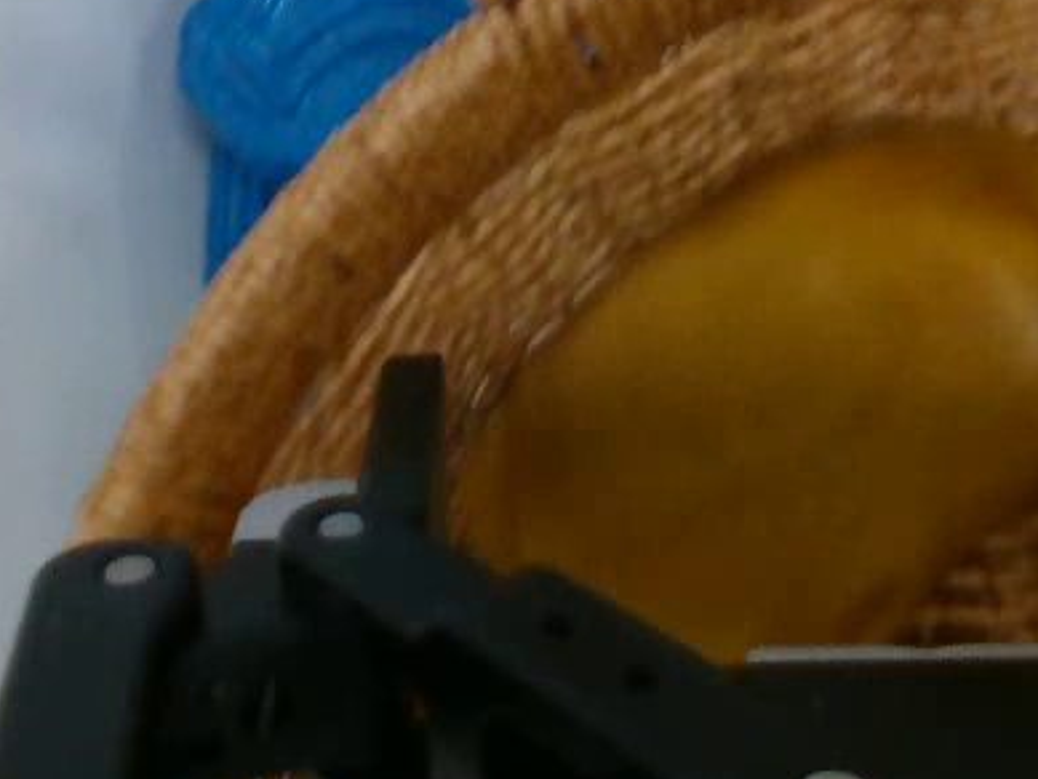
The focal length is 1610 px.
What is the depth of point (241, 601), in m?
0.13
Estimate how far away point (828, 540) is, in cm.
19.7
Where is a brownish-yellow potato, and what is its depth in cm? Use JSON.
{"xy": [825, 374], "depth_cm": 19.4}
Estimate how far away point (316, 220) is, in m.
0.19
